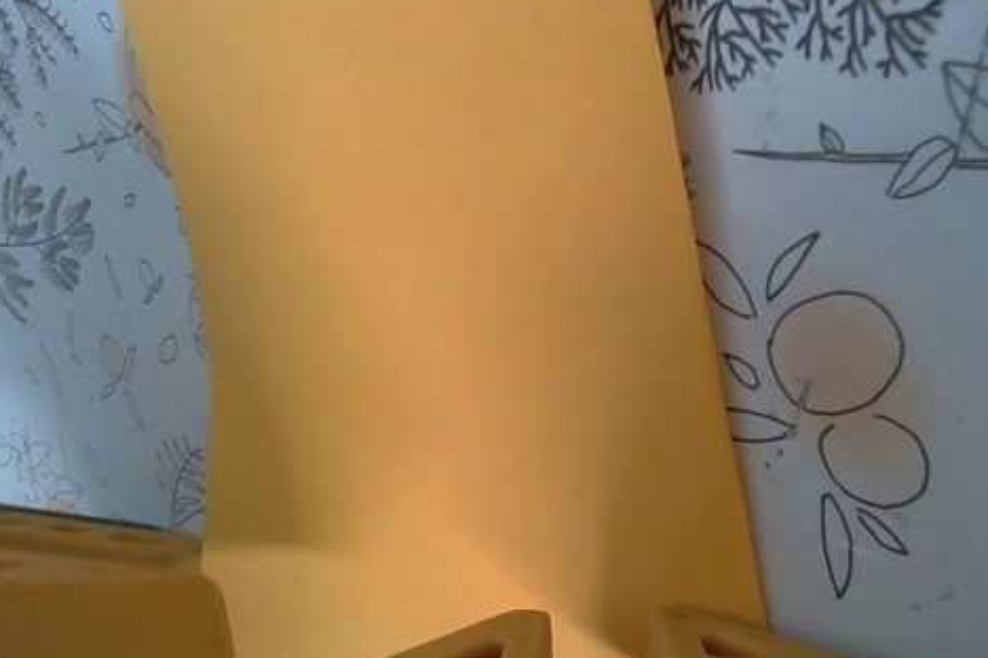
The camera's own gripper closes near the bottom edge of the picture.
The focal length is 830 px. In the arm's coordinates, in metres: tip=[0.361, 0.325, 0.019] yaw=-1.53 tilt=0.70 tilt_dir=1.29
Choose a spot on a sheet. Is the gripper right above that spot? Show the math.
Sheet: pixel (408, 222)
Where the gripper would land: (618, 638)
Gap right in the picture ≈ -0.031 m
Gap up in the picture ≈ 0.045 m
Picture right, in the arm's axes = (cos(yaw), sin(yaw)) = (cos(-1.53), sin(-1.53)) = (0.041, -0.999)
Picture up, in the arm's axes = (-sin(yaw), cos(yaw)) = (0.999, 0.041)
Move = gap right × picture right + gap up × picture up = -0.031 × (0.041, -0.999) + 0.045 × (0.999, 0.041) = (0.044, 0.033) m
Target = tip + move = (0.361, 0.325) + (0.044, 0.033) = (0.405, 0.358) m
Length of the move = √(0.044² + 0.033²) = 0.055 m
Lined up (within 0.02 m)? 0.055 ≥ 0.02, so no
